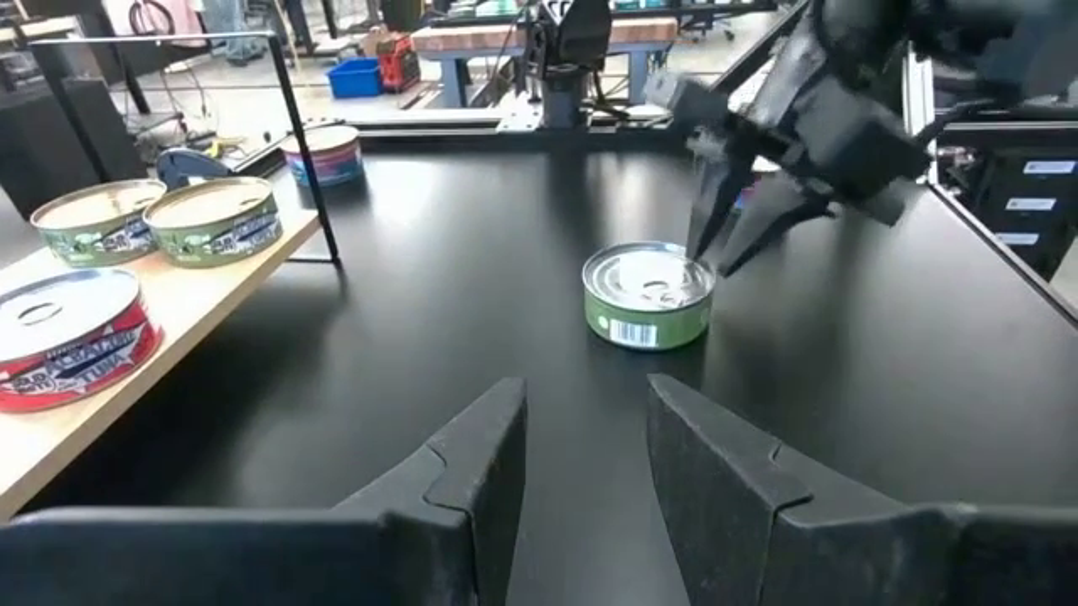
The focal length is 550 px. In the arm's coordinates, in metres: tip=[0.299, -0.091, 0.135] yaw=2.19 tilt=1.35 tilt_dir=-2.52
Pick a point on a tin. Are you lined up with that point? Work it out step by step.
Tin: at (649, 295)
Going straight down, the gripper lands: below the picture
Gap right in the picture: about 0.053 m
Gap up in the picture: about 0.220 m
Picture right, in the arm's axes = (cos(yaw), sin(yaw)) = (cos(2.19), sin(2.19)) = (-0.580, 0.814)
Picture up, in the arm's axes = (-sin(yaw), cos(yaw)) = (-0.814, -0.580)
Move = gap right * picture right + gap up * picture up = 0.053 * (-0.580, 0.814) + 0.220 * (-0.814, -0.580) = (-0.210, -0.084) m
New position = tip + move = (0.299, -0.091) + (-0.210, -0.084) = (0.089, -0.175) m
Distance to move = sqrt((-0.210)^2 + (-0.084)^2) = 0.226 m
Lined up (within 0.02 m)? 0.226 >= 0.02, so no
